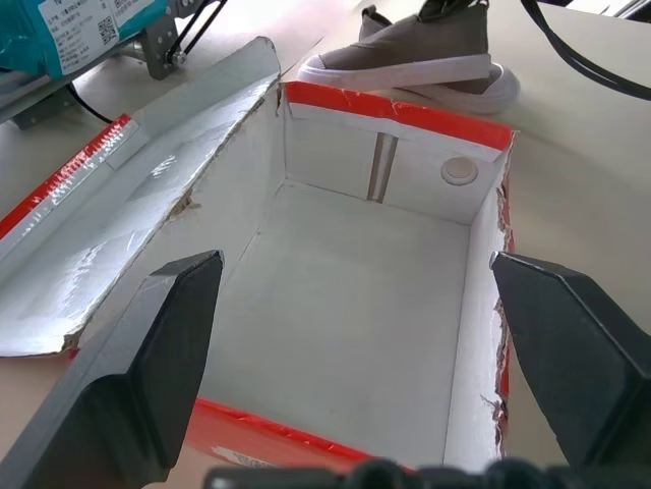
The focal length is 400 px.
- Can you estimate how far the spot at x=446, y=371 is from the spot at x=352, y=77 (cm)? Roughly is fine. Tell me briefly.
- 25 cm or so.
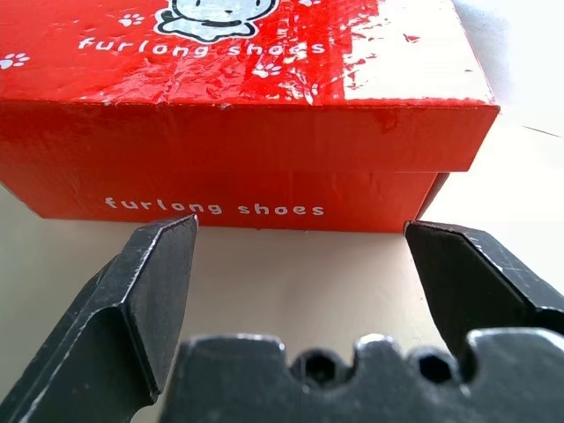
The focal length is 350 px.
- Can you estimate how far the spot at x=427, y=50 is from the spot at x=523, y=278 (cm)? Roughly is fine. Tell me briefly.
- 8 cm or so.
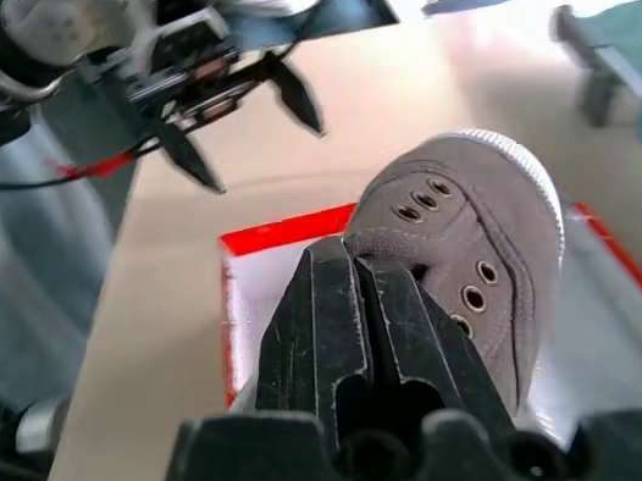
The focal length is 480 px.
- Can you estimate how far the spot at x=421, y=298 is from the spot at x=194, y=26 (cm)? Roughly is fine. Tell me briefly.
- 27 cm or so.
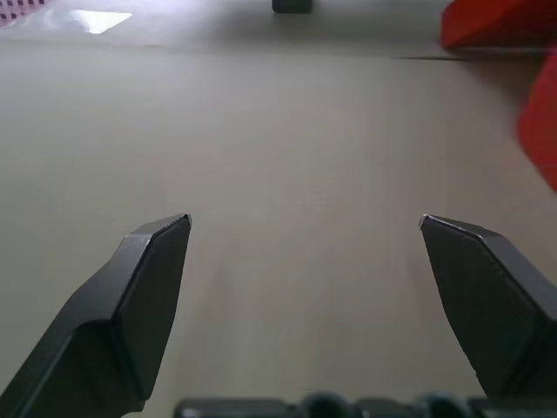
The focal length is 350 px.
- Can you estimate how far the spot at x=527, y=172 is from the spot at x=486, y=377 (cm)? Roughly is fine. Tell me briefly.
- 14 cm or so.
